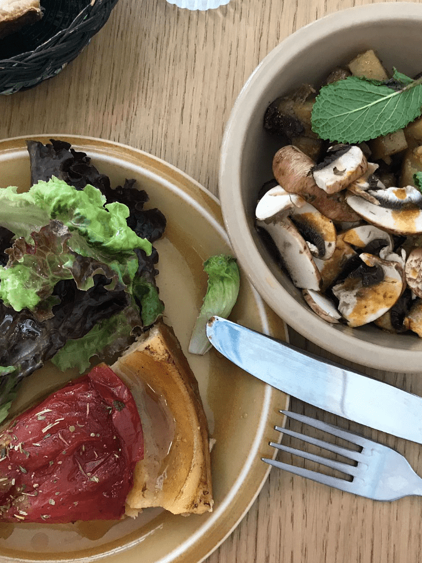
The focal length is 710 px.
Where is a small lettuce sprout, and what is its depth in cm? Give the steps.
Position in the image: (215, 298)
Edges: (196, 353), (230, 257)
Size in the image = sqrt((230 - 196)^2 + (353 - 257)^2) = 102 px
True size: about 4.9 cm
Distance from the camera = focal length * true size / size in the image = 710 * 4.9 / 102 = 34.1 cm
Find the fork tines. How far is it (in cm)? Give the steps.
Position in the image: (319, 458)
Edges: (270, 442), (361, 460)
Size in the image = sqrt((361 - 270)^2 + (460 - 442)^2) = 93 px
True size: about 4.6 cm
Distance from the camera = focal length * true size / size in the image = 710 * 4.6 / 93 = 35.1 cm
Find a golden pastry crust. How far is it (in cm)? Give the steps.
Position in the image: (187, 427)
Edges: (157, 324), (182, 512)
Size in the image = sqrt((182 - 157)^2 + (512 - 324)^2) = 190 px
True size: about 9.1 cm
Distance from the camera = focal length * true size / size in the image = 710 * 9.1 / 190 = 34.0 cm
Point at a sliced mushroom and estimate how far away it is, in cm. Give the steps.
Position in the image: (306, 185)
Edges: (276, 153), (352, 221)
Size in the image = sqrt((352 - 276)^2 + (221 - 153)^2) = 102 px
True size: about 4.4 cm
Distance from the camera = focal length * true size / size in the image = 710 * 4.4 / 102 = 30.6 cm
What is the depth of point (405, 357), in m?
0.30
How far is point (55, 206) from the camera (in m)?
0.31
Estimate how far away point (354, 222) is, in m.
0.31
